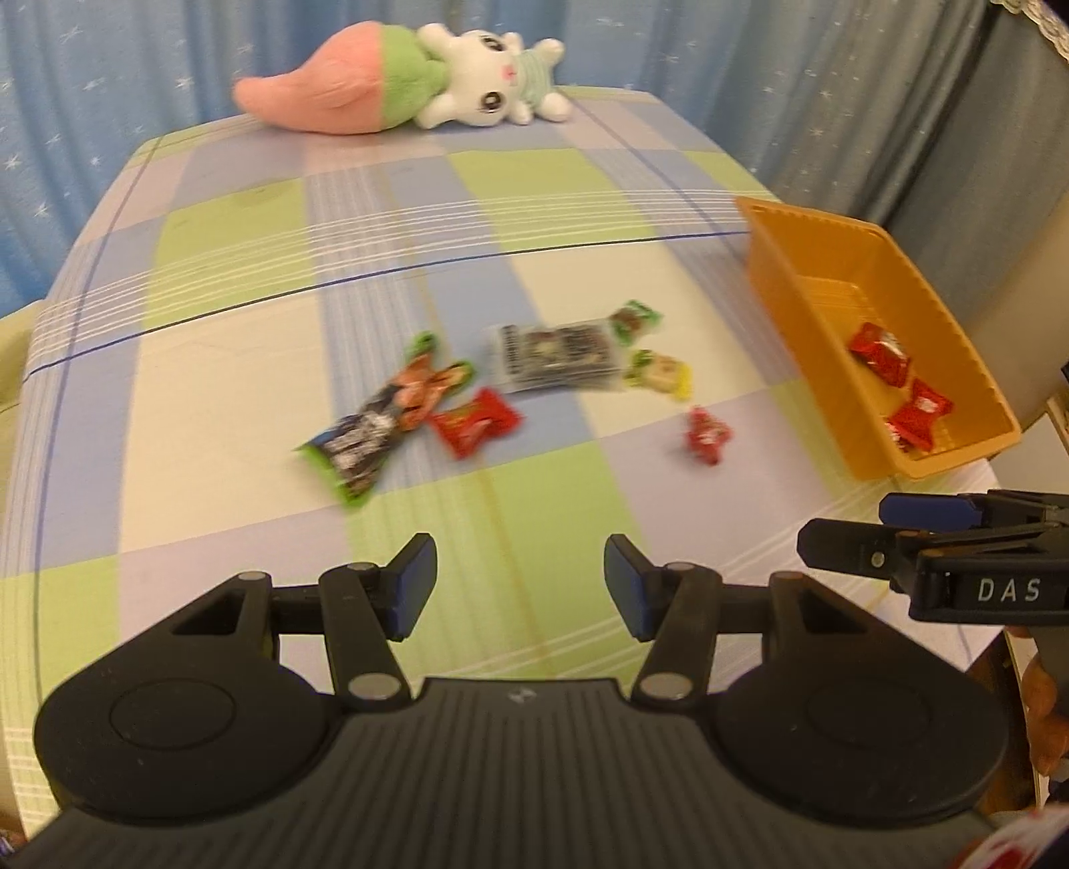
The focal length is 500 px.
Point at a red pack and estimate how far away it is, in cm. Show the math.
Location: (476, 420)
Edge pixels: (465, 404), (487, 441)
Apparent size = sqrt((487 - 465)^2 + (441 - 404)^2) = 43 px
Physical size: about 2.4 cm
Distance from the camera = focal length * physical size / apparent size = 500 * 2.4 / 43 = 27.9 cm
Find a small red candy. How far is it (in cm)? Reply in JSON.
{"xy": [707, 436], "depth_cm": 28.4}
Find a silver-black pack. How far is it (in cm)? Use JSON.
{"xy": [555, 355], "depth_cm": 29.8}
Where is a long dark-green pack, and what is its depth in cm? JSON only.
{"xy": [395, 415], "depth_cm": 26.1}
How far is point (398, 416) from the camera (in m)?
0.262
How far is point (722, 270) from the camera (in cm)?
40.7
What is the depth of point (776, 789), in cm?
3.9
